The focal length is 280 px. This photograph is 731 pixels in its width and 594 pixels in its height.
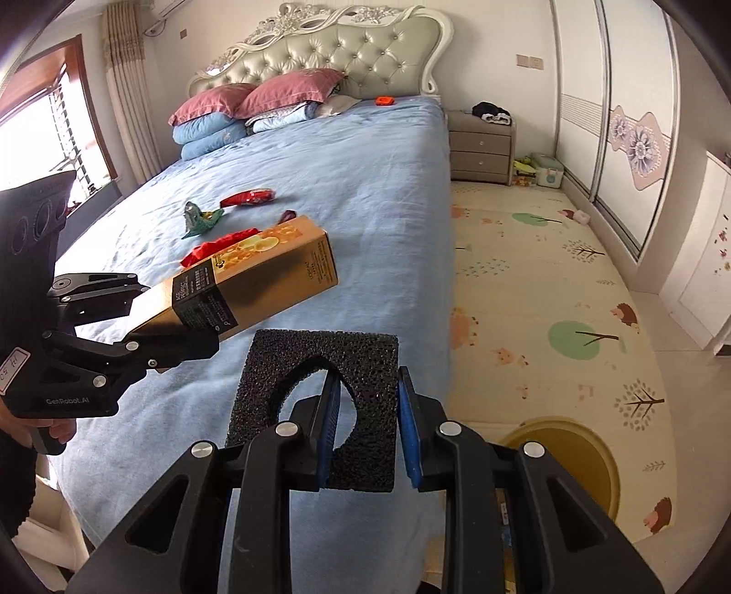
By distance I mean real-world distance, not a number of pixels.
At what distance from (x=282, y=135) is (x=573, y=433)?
1407 millimetres

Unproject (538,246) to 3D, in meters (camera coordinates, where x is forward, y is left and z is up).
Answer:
(1.047, -0.767, 0.270)

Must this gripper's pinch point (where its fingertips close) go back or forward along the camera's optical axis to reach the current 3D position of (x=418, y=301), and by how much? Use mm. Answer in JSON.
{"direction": "forward", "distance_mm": 114}

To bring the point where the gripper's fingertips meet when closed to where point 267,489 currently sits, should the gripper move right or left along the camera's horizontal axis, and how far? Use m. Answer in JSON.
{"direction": "left", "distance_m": 0.024}

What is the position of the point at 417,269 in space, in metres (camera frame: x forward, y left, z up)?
(0.275, -0.053, 0.038)

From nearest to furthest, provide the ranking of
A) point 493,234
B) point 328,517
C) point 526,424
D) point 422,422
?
1. point 422,422
2. point 328,517
3. point 526,424
4. point 493,234

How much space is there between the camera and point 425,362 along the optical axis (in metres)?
0.211

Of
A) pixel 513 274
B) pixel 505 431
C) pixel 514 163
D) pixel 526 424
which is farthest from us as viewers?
pixel 514 163

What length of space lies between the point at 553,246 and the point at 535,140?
1094mm

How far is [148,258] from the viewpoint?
40.2 cm

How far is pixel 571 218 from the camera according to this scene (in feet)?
3.889

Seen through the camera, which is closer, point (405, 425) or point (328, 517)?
point (405, 425)

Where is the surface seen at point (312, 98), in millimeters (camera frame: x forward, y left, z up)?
(1194, 279, 1133)

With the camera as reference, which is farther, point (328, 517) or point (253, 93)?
point (253, 93)

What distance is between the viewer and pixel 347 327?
222mm

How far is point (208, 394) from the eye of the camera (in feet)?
0.613

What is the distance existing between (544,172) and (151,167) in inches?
119.37

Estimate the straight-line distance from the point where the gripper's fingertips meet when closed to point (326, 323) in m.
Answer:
0.107

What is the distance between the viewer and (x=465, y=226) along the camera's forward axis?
1199mm

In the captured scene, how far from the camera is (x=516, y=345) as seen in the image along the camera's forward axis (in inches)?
29.32

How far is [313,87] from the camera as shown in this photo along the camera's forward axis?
1.156m

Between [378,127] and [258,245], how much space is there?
33.13 inches

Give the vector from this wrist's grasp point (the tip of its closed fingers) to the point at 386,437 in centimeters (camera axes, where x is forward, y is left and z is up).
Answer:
(-3.5, -0.7, -1.0)

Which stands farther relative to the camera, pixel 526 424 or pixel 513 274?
pixel 513 274

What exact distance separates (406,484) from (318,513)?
5.5cm

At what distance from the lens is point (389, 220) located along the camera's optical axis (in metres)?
0.338

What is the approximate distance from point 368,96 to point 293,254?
1.906 m
